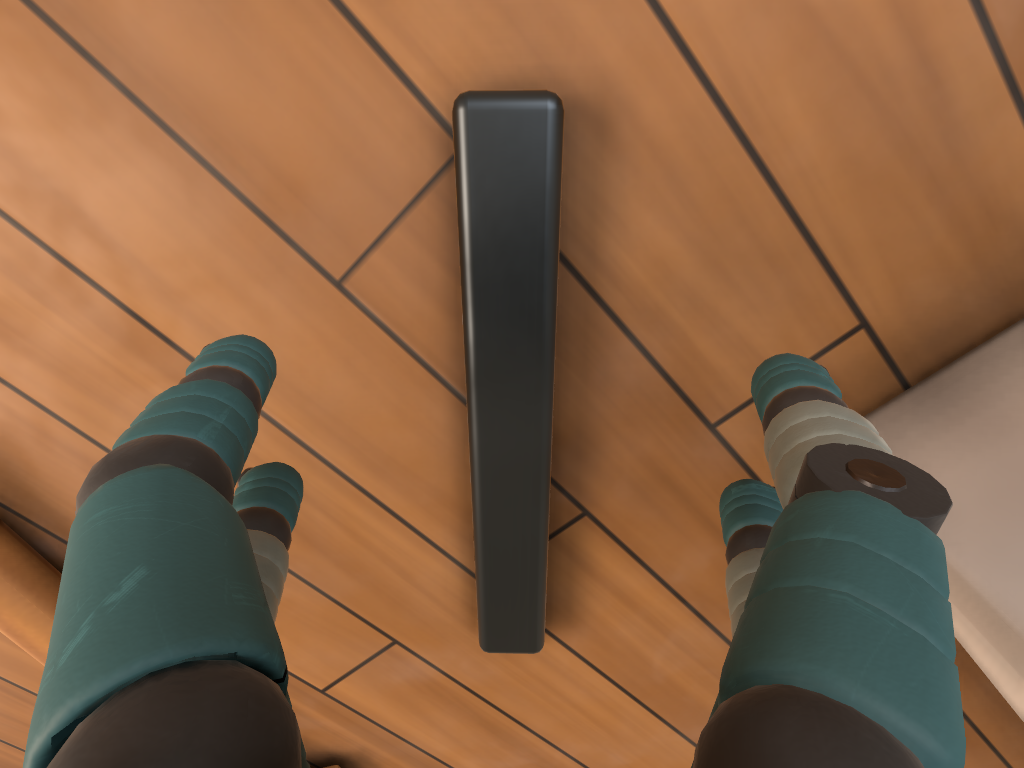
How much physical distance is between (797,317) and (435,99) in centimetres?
13.3

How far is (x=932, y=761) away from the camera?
1.52 inches

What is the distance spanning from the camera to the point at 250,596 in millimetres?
53

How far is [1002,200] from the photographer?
0.473 feet

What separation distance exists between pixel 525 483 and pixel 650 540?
6.9 centimetres

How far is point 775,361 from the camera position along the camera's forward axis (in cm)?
11.3

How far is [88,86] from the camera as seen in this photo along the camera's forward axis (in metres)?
0.136

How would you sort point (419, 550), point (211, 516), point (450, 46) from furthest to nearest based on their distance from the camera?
point (419, 550) > point (450, 46) > point (211, 516)

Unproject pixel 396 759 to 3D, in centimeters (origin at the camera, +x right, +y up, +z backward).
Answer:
(-6.7, -21.9, -28.1)

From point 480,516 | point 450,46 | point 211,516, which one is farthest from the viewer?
point 480,516

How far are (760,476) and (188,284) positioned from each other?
0.219 m

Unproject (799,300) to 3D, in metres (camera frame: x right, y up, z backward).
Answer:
(0.095, 0.027, -0.159)

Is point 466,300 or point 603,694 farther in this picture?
point 603,694

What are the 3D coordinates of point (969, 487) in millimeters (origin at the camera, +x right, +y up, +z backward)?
(127, -29, -134)

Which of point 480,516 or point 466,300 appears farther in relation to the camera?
point 480,516

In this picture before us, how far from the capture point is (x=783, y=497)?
8.1 cm

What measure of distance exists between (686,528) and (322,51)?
208 millimetres

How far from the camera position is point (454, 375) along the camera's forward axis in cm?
17.3

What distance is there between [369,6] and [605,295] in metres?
0.103

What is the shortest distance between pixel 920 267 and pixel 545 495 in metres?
0.143

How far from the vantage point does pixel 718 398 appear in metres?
0.175

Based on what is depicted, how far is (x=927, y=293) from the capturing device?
6.17 inches
